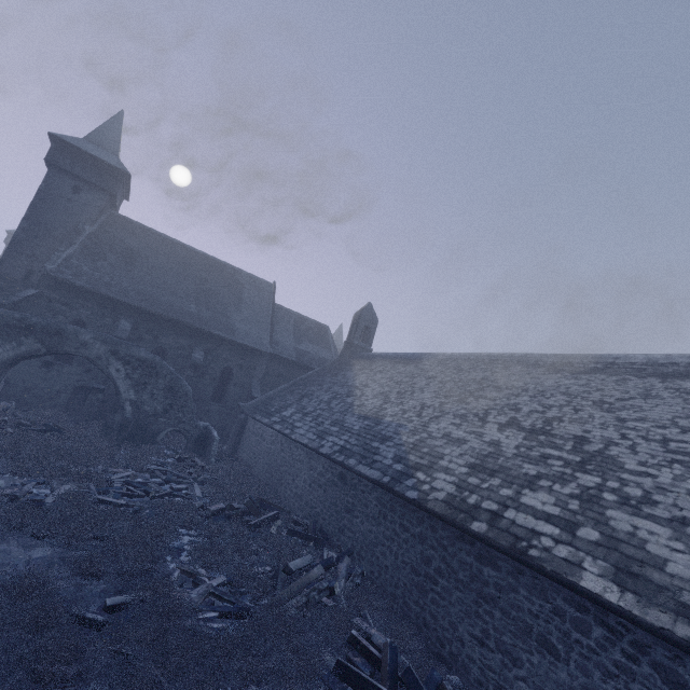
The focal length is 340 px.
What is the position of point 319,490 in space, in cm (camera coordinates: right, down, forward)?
(-94, 536, 1274)

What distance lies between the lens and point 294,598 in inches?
287

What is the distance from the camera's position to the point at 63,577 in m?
6.59

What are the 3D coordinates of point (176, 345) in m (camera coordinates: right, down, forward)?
(-10.73, 0.03, 21.94)

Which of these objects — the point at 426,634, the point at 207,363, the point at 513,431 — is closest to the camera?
the point at 426,634

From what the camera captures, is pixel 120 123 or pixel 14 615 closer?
pixel 14 615

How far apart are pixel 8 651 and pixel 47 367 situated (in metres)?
18.5

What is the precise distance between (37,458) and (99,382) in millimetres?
8317

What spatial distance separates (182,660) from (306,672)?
6.47ft

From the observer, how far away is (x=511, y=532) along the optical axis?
6.98m

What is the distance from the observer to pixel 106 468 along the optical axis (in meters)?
12.7

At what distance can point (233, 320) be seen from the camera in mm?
24625

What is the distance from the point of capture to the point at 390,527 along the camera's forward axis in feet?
30.9

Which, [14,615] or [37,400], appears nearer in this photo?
[14,615]

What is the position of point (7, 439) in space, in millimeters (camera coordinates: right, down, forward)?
(-11603, 3239, 11844)

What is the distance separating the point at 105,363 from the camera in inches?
643

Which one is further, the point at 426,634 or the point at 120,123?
the point at 120,123

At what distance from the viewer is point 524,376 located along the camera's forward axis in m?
13.4

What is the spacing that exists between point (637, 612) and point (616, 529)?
1.54 metres

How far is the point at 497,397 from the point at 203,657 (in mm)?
10871

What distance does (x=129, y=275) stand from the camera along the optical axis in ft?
70.8

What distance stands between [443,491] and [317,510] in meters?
5.50

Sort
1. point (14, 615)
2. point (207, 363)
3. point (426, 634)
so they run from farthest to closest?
point (207, 363) > point (426, 634) > point (14, 615)
